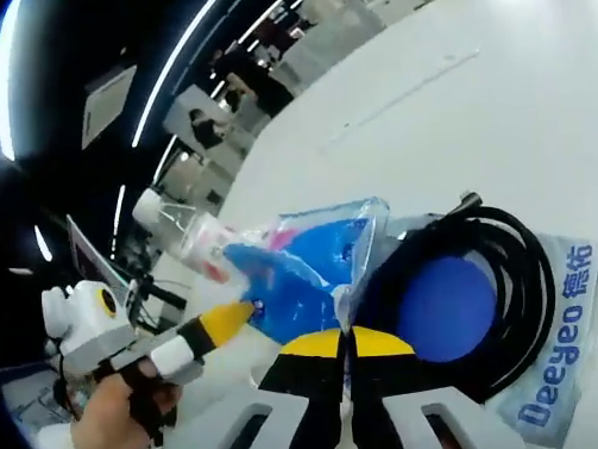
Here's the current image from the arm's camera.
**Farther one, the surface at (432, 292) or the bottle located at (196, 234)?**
the bottle located at (196, 234)

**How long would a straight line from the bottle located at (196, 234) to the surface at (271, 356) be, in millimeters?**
139 mm

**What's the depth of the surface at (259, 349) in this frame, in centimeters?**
25.1 cm

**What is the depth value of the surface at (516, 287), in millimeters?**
83 mm

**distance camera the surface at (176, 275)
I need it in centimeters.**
181.2 cm

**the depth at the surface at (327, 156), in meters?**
0.372 m

